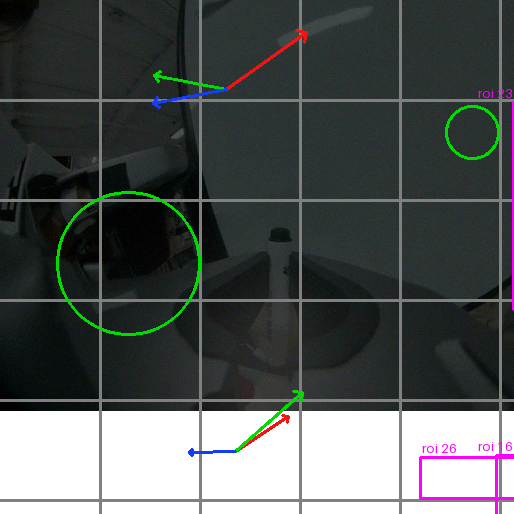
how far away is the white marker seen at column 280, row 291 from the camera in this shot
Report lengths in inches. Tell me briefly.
Roughly 4.2 in from the viewpoint.
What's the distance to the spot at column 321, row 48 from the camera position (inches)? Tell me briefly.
That's 4.0 in.
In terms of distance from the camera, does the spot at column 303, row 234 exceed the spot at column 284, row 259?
yep
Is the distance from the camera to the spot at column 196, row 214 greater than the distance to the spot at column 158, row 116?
nope
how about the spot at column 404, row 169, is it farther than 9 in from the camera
nope
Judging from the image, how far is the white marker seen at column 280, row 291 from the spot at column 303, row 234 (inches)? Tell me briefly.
The distance is about 2.5 in.
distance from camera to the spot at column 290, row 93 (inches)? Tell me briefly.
Somewhere near 5.0 in.
